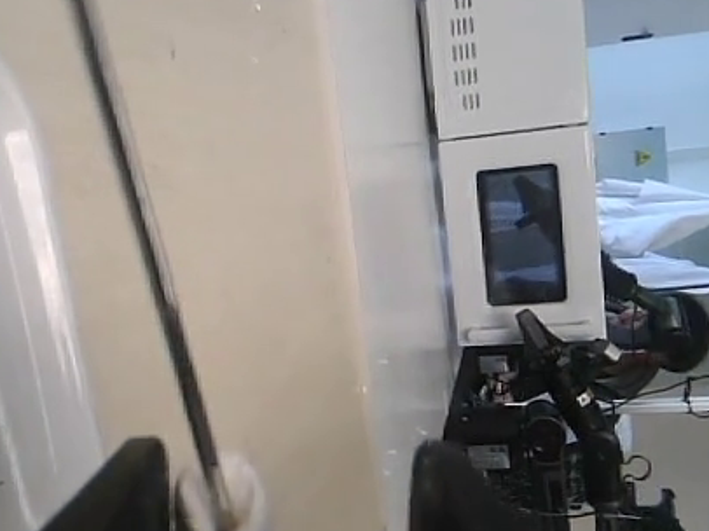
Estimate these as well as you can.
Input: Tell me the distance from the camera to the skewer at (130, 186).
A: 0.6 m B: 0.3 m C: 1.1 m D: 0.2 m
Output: B
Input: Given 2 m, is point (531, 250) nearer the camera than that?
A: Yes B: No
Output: A
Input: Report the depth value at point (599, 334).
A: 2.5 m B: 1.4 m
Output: B
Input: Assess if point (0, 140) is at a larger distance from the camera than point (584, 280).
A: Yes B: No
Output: B
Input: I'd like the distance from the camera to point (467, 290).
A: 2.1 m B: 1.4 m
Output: B
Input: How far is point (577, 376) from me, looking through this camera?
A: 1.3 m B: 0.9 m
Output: A
